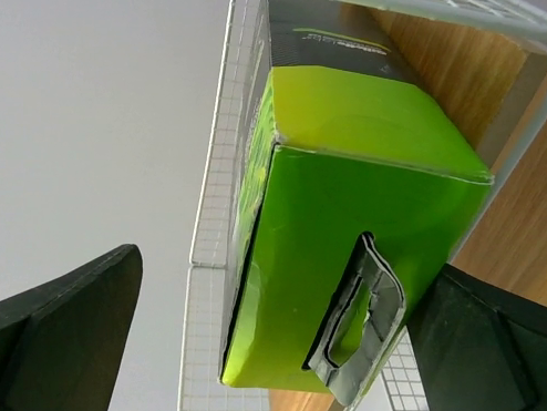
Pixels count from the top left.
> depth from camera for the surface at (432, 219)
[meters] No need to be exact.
about 0.10 meters
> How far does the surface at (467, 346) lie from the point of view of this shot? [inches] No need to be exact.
about 4 inches
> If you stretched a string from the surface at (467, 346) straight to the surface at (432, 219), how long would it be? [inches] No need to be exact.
about 1 inch
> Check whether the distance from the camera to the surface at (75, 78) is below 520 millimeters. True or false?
true
